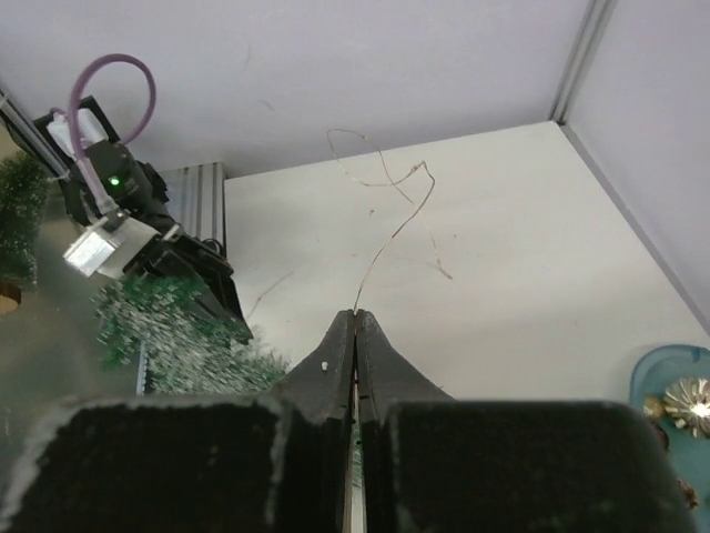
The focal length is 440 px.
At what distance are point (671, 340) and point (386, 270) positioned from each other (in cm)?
44.9

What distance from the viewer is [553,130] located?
926 millimetres

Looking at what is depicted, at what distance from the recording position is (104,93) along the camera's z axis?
0.744 m

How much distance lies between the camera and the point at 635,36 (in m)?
0.706

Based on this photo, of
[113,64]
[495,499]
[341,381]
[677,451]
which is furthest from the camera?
[113,64]

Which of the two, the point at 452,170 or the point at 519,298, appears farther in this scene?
the point at 452,170

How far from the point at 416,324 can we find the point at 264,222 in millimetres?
347

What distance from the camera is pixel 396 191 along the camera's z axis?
84.3 centimetres

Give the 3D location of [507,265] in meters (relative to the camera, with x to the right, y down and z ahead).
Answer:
(0.251, -0.006, 0.735)

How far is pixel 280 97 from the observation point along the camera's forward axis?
2.656 feet

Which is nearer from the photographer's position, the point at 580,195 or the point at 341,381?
the point at 341,381

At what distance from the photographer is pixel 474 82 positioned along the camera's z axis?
858mm

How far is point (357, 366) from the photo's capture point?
9.5 centimetres

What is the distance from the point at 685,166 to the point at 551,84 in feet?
1.127

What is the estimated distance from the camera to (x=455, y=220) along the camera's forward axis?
2.612ft

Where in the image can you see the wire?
(388, 239)

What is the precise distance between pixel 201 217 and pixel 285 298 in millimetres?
248

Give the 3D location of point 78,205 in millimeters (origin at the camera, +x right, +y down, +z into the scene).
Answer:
(-319, -72, 486)
